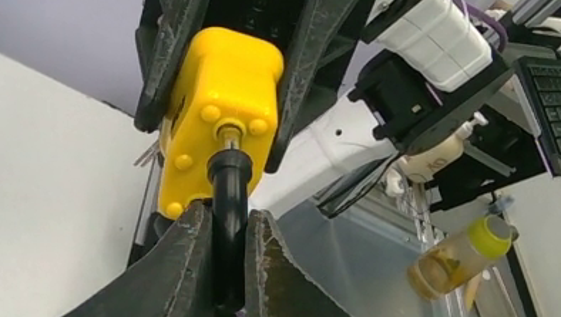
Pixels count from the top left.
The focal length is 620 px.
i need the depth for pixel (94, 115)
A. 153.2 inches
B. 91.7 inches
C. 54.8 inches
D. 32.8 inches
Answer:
D. 32.8 inches
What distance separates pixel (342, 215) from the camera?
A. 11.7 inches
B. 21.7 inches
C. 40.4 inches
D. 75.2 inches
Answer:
C. 40.4 inches
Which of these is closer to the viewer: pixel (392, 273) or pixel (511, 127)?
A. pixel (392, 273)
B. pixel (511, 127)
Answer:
A. pixel (392, 273)
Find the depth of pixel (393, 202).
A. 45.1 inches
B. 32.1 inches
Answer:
A. 45.1 inches
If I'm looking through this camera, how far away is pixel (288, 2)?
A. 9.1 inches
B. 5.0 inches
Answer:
A. 9.1 inches
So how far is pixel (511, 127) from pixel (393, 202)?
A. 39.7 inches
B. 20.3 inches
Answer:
B. 20.3 inches
